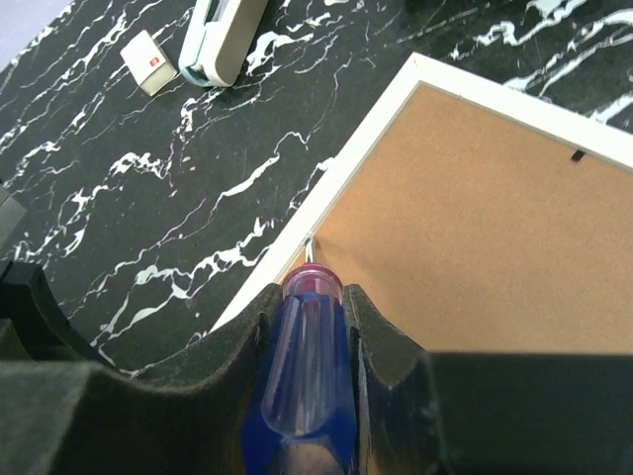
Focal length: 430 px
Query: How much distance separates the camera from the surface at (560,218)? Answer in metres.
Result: 0.206
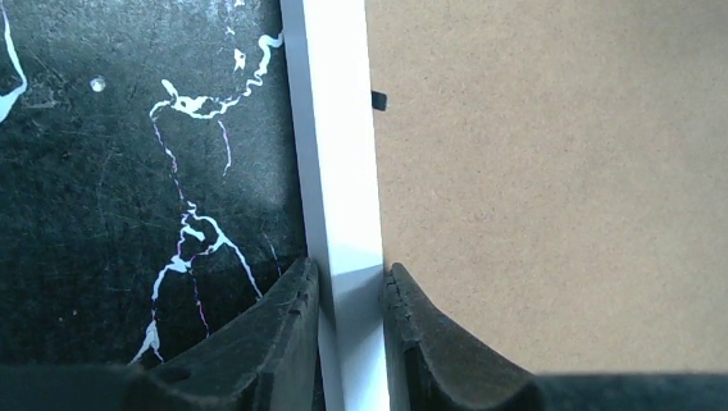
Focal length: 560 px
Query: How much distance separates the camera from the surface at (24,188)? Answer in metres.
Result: 0.115
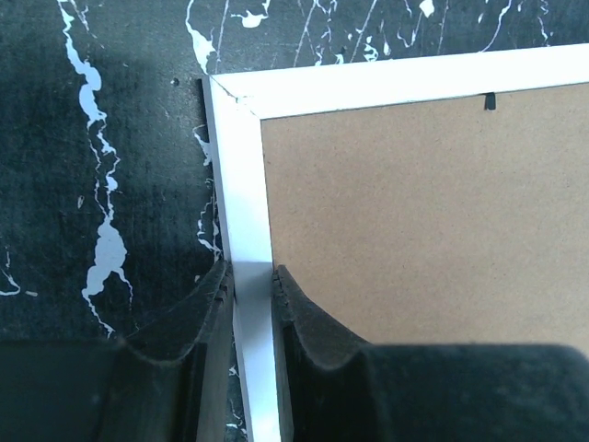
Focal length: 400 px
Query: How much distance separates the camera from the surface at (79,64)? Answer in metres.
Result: 0.119
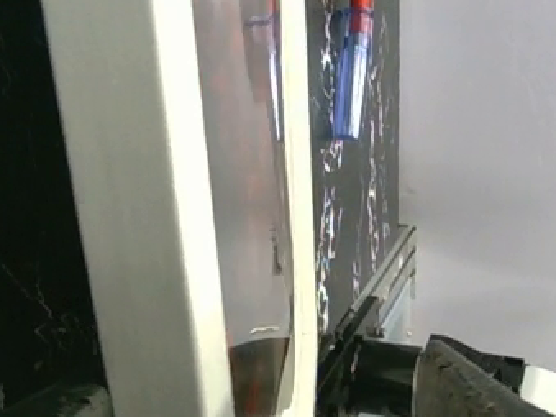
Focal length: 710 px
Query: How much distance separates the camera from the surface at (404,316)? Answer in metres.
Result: 0.835
